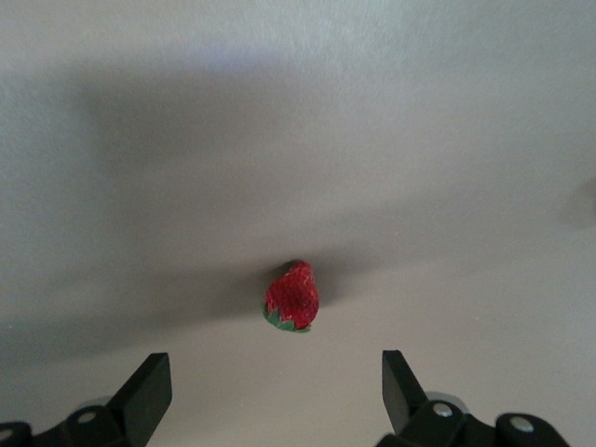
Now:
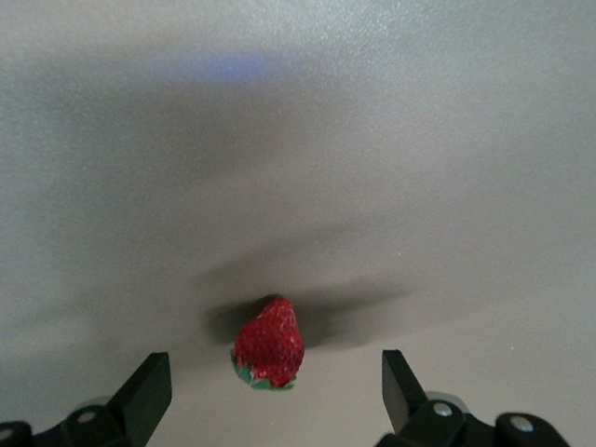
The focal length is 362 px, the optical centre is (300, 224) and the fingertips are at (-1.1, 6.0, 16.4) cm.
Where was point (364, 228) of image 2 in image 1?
[369, 210]
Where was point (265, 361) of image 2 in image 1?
[292, 307]
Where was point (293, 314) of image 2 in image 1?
[313, 274]
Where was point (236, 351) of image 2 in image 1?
[267, 300]
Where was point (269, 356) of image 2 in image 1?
[295, 303]
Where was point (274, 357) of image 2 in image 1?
[299, 304]
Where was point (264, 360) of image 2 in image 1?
[290, 307]
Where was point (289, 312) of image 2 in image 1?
[310, 272]
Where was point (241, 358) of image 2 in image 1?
[272, 305]
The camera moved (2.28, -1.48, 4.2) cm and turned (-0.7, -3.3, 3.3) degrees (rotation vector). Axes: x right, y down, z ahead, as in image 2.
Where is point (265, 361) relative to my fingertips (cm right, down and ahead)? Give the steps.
Same point in image 1: (292, 307)
Lens distortion: small
With the camera's turn undone = (292, 307) rotated by (0.7, 3.3, -3.3) degrees = (317, 302)
Parallax in y = 302 - 361 = -59 px
Pixels from centre = 302 - 224 = 78 px
Depth = (focal length · move down - pixels from centre · move ahead) / parallax = (362 · (-1.48) - 78 · 4.2) / (-59) = (-535.76 - 327.6) / (-59) = -863.36 / (-59) = 14.6 cm
Right of the camera = (x - centre x) · depth / focal length = (265 - 300) · 14.6 / 362 = -1.4 cm
Down from the camera = (y - centre y) · depth / focal length = (361 - 224) · 14.6 / 362 = 5.5 cm
From the fingertips = (right, down, depth) - fingertips = (-1.4, 5.5, 14.6) - (-1.1, 6.0, 16.4) = (-0.3, -0.5, -1.8) cm
Between the fingers? yes
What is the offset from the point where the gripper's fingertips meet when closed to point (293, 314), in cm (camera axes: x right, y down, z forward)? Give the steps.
Same point in image 1: (313, 274)
Lens distortion: small
With the camera's turn undone = (313, 274) rotated by (0.7, 3.3, -3.3) degrees = (337, 268)
Parallax in y = 268 - 314 = -46 px
Pixels from centre = 268 - 224 = 44 px
Depth = (focal length · move down - pixels from centre · move ahead) / parallax = (362 · (-1.48) - 44 · 4.2) / (-46) = (-535.76 - 184.8) / (-46) = -720.56 / (-46) = 15.7 cm
Right of the camera = (x - centre x) · depth / focal length = (293 - 300) · 15.7 / 362 = -0.3 cm
Down from the camera = (y - centre y) · depth / focal length = (314 - 224) · 15.7 / 362 = 3.9 cm
From the fingertips = (right, down, depth) - fingertips = (-0.3, 3.9, 15.7) - (-1.1, 6.0, 16.4) = (0.8, -2.1, -0.7) cm
Between the fingers? no
